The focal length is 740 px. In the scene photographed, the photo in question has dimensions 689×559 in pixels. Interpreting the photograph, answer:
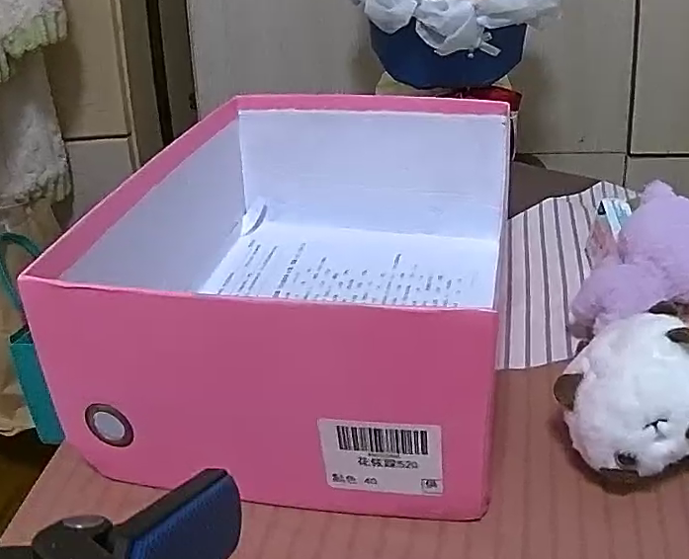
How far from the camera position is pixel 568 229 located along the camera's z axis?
549 mm

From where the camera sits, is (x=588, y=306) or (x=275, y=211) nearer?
(x=588, y=306)

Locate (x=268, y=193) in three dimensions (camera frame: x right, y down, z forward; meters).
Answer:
(-0.060, -0.067, 0.570)

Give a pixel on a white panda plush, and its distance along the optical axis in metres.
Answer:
(645, 412), 0.291 metres

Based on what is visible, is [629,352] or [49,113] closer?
[629,352]

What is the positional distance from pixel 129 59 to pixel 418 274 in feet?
3.184

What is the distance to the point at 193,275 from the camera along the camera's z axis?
491 millimetres

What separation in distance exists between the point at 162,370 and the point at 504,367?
200mm

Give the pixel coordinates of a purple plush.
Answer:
(669, 259)

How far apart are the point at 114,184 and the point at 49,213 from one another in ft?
0.463

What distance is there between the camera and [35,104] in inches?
48.60

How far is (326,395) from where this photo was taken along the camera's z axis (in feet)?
0.938

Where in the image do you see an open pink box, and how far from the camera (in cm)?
[264,377], 28.9 cm

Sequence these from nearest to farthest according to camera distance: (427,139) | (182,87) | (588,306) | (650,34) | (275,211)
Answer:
1. (588,306)
2. (427,139)
3. (275,211)
4. (650,34)
5. (182,87)

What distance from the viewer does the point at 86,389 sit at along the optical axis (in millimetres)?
319

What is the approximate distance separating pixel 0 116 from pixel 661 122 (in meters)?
1.141

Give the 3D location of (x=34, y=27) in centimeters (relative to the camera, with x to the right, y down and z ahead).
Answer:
(-51.8, -40.6, 108.0)

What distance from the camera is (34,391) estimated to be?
1.064 meters

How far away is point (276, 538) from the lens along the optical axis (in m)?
0.309

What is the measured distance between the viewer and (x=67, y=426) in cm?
33.4
